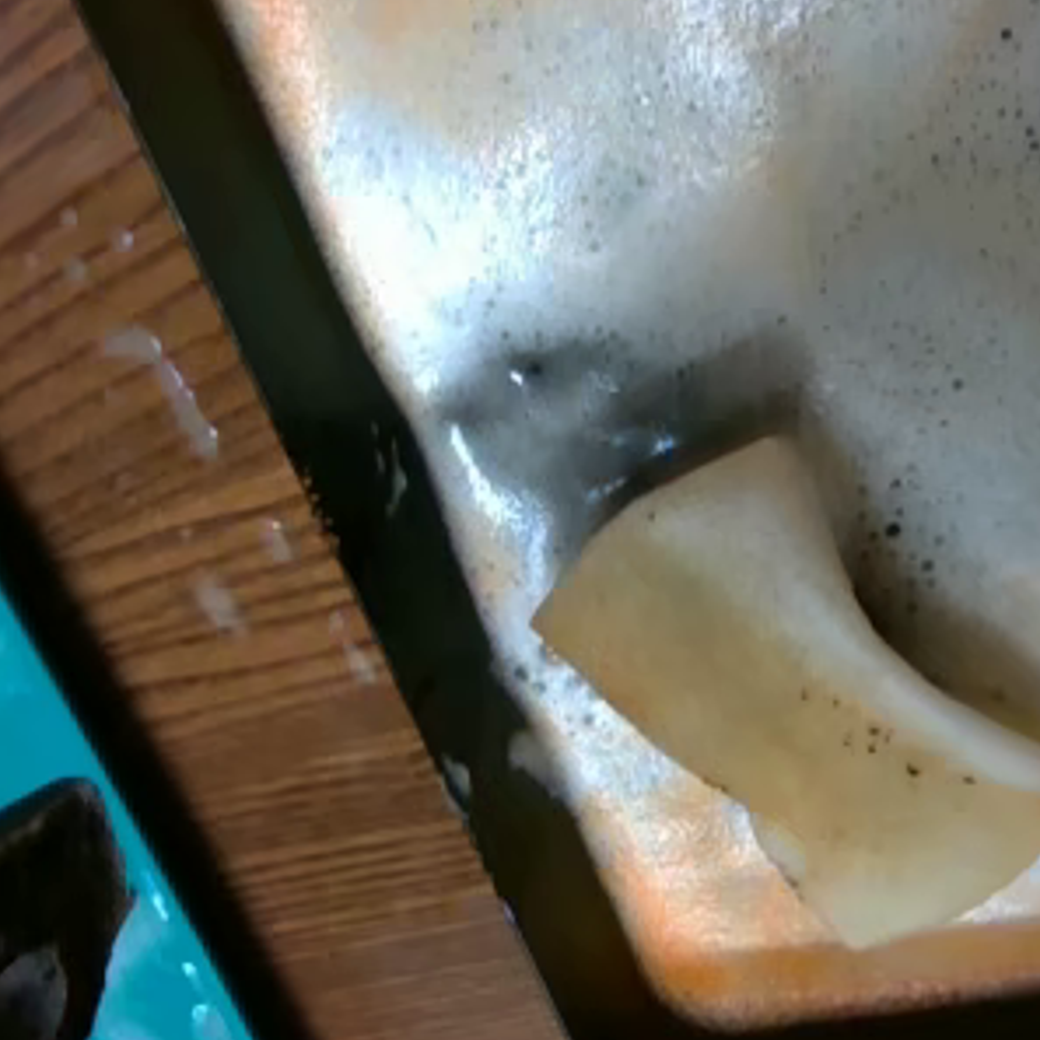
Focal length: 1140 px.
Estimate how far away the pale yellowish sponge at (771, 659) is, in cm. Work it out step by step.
Actual size ≈ 10.0 cm
Endpoints: (630, 501), (985, 898)
Size in pixels = √((985 − 630)² + (898 − 501)²) = 533 px
Distance from the camera = focal length × actual size ÷ size in pixels = 1140 × 10.0 ÷ 533 = 21.4 cm
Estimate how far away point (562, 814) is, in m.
0.24
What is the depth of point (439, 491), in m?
0.22
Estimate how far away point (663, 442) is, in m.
0.21
